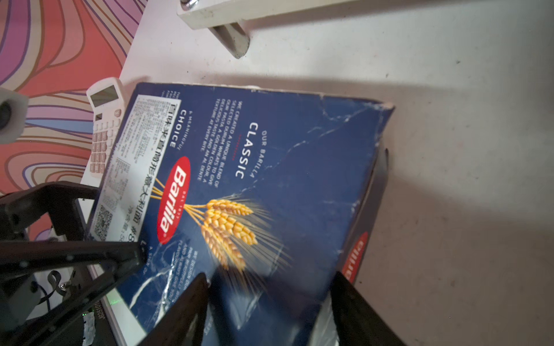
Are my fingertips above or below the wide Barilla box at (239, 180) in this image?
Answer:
below
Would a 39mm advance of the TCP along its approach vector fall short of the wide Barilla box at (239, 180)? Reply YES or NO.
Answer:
NO
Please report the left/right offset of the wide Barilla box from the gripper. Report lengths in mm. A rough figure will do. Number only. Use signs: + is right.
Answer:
-16
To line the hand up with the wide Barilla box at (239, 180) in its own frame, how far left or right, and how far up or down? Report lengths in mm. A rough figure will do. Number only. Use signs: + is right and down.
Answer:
-16, -38
